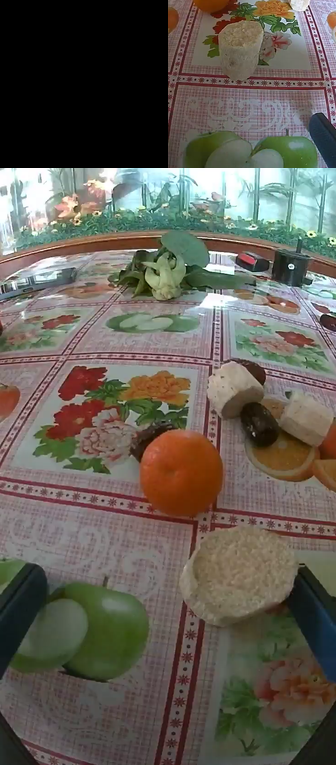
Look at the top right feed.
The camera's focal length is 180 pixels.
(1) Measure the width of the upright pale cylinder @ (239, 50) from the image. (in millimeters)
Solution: 25
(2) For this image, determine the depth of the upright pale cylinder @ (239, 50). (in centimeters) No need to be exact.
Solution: 10
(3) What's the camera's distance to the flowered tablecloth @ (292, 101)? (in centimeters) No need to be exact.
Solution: 12
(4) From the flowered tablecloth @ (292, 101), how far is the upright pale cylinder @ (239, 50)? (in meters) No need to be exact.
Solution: 0.05
